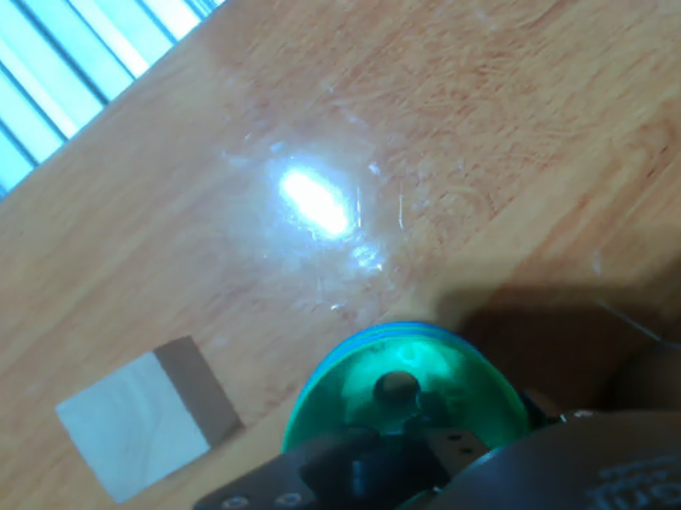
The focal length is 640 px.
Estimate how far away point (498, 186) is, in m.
0.317
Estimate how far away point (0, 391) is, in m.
0.316
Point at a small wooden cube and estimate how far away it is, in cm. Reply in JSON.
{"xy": [152, 417], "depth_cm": 26.6}
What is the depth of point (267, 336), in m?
0.317
